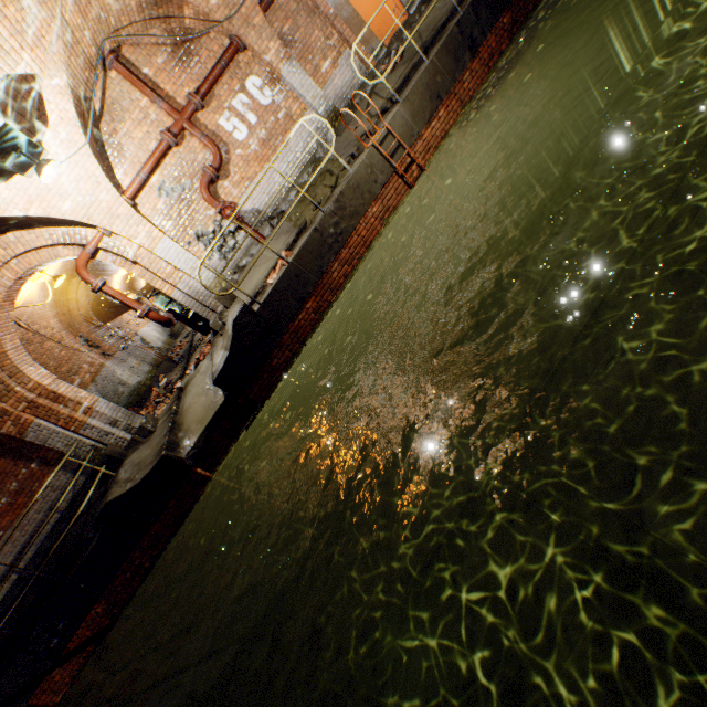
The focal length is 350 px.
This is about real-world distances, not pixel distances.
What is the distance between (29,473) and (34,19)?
8.67 metres

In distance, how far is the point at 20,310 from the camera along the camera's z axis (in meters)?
10.3

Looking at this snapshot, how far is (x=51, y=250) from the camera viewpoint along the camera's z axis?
24.5 ft

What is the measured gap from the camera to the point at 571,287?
7.82 meters

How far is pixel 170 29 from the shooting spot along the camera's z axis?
7355mm

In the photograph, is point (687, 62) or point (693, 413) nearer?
point (693, 413)

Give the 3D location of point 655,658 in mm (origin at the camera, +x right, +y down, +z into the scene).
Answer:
(3632, 3672, 4250)

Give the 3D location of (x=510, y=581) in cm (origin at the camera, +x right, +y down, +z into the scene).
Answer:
(265, 385, 596)

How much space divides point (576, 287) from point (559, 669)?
22.3 feet

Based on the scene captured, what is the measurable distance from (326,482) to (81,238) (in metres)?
7.71

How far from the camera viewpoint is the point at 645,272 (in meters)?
6.88

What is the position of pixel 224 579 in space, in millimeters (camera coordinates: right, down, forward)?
(-2961, 5197, 8133)

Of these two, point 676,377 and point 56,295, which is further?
point 56,295

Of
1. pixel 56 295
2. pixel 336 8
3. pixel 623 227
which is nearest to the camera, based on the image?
pixel 623 227

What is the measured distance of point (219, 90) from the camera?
789cm

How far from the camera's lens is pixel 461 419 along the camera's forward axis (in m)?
8.05

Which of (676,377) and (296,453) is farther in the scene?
(296,453)

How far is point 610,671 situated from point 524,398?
4203 millimetres

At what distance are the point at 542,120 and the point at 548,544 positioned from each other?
9259mm

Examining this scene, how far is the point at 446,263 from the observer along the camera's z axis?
8438mm

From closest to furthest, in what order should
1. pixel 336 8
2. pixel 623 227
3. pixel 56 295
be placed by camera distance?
1. pixel 623 227
2. pixel 336 8
3. pixel 56 295

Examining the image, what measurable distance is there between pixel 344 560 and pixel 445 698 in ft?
10.3

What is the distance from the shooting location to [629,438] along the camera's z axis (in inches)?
227
